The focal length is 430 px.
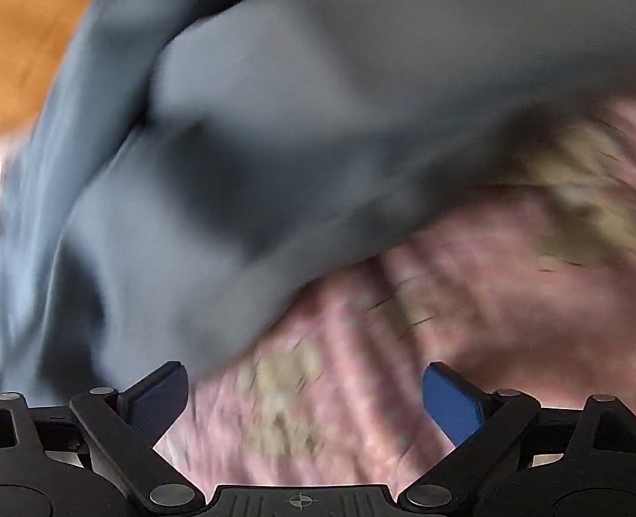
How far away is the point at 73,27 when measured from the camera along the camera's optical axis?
20.63 inches

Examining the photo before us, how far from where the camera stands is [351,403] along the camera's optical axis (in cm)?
15.1

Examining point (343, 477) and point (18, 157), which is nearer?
point (343, 477)

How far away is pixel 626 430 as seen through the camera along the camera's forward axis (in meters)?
0.07

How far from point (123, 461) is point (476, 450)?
0.205ft

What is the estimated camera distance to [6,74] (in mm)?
514

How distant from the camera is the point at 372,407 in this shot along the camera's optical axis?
145 mm

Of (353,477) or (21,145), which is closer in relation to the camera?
(353,477)

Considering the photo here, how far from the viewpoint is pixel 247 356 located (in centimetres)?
19.4

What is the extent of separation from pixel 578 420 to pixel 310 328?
114 millimetres

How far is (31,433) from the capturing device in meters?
0.07

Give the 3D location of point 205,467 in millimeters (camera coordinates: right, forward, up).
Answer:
(-54, 193, -101)

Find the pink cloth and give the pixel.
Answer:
(559, 276)

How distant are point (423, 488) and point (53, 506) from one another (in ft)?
0.18

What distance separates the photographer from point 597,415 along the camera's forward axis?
7.4 centimetres

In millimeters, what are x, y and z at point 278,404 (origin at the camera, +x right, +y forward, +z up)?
(-16, 175, -60)

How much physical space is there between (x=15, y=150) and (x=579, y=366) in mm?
769

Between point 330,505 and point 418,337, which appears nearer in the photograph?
point 330,505
